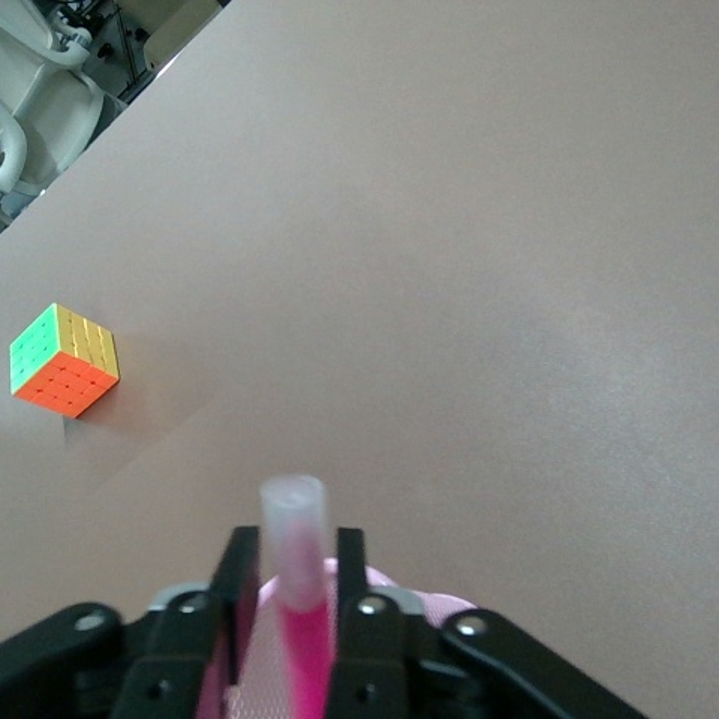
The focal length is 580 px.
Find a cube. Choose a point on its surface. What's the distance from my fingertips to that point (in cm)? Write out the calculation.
Where the fingertips would meet: pixel (294, 585), depth ≈ 16.4 cm
Cube: pixel (65, 367), depth ≈ 45.7 cm
Forward = object depth - fingertip depth = 45.7 - 16.4 = 29.3 cm
Right of the fingertips ≈ -20.0 cm
Down from the fingertips ≈ -6.1 cm
Distance = sqrt(forward^2 + right^2 + down^2) = sqrt(29.3^2 + (-20.0)^2 + (-6.1)^2) = 36.0 cm
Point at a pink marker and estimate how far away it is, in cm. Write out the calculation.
Location: (294, 501)
Edges: (276, 599), (325, 595)
Size in pixels = sqrt((325 - 276)^2 + (599 - 595)^2) = 49 px
Physical size ≈ 1.3 cm
Depth = focal length * physical size / size in pixels = 580 * 1.3 / 49 = 15.4 cm
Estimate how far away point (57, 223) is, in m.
0.684
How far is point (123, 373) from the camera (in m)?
0.490
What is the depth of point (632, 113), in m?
0.321
